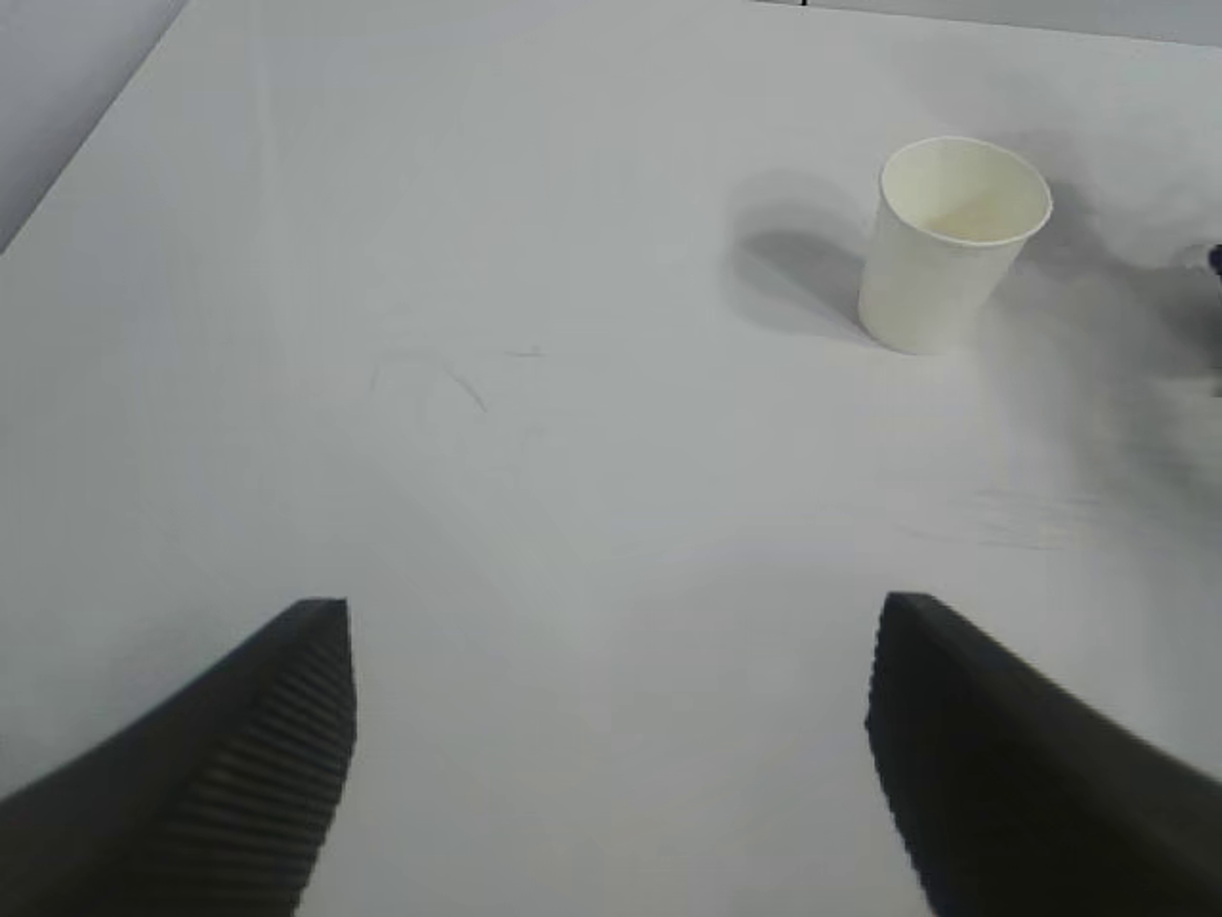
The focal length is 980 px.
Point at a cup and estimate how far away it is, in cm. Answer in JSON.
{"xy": [965, 201], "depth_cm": 46.4}
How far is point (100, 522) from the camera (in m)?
0.412
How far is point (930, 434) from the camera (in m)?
0.449
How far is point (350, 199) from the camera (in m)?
0.530
